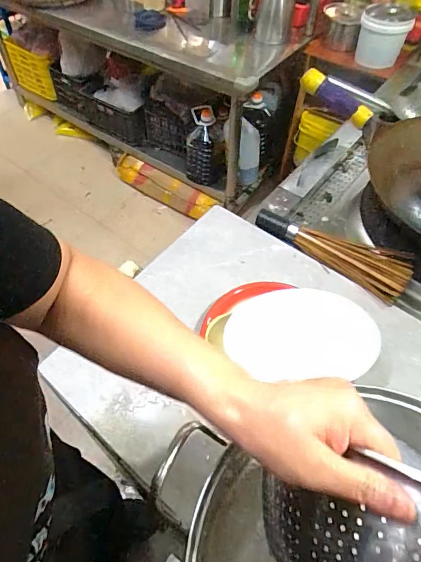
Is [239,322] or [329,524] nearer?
[329,524]

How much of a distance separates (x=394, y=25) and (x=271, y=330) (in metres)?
1.063

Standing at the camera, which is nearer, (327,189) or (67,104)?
(327,189)

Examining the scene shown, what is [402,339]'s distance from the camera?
706 mm

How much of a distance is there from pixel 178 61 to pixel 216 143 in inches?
17.99

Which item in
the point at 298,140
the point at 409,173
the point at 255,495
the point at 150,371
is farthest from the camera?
the point at 298,140

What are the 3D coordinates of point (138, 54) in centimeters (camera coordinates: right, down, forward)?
(-25.8, -81.6, 134.2)

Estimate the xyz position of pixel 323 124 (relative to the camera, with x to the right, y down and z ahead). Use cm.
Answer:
(44.2, -62.0, 154.0)

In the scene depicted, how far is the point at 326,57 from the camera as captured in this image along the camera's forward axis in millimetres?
1308

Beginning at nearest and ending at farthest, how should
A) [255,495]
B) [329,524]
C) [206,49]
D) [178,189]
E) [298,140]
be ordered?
[329,524] → [255,495] → [206,49] → [298,140] → [178,189]

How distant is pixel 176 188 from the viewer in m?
1.828

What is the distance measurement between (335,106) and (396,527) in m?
1.502

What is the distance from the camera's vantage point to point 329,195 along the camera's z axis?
97.5 centimetres

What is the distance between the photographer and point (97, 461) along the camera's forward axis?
1.967 ft

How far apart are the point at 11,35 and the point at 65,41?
1.239ft

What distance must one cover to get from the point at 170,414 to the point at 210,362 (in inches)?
13.38

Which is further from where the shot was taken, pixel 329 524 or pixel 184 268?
pixel 184 268

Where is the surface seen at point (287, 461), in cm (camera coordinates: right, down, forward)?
(4.8, 11.4, 27.3)

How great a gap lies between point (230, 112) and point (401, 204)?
2.909 ft

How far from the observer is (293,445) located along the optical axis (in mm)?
273

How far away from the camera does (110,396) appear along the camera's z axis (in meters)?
0.646

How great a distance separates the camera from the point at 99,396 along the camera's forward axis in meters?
0.646

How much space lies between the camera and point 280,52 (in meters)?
1.270
